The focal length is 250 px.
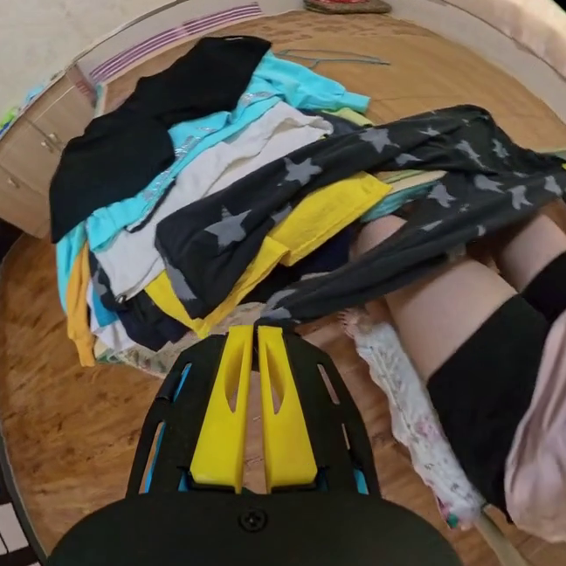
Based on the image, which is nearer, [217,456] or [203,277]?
[217,456]

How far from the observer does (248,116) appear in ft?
1.43

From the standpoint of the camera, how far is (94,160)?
0.41 meters

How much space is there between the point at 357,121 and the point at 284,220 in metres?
0.32

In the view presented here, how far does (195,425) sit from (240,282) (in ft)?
1.03

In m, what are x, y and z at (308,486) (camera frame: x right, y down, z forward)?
(0.008, 0.055, 0.052)

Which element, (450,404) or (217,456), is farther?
(450,404)

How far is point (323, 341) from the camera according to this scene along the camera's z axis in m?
0.86

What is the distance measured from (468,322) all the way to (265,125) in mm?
461

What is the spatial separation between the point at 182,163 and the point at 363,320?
0.44 metres

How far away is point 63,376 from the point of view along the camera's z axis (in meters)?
0.94

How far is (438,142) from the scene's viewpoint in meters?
0.42

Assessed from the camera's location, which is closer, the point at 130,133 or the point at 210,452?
the point at 210,452

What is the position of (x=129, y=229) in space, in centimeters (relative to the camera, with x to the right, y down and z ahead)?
(-26.7, -10.6, 38.3)

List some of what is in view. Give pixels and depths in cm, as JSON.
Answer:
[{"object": "black star-printed pants", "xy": [400, 149], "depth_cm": 40.4}]

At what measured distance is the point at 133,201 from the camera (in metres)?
0.41

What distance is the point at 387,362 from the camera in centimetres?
39.3

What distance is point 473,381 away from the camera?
237mm
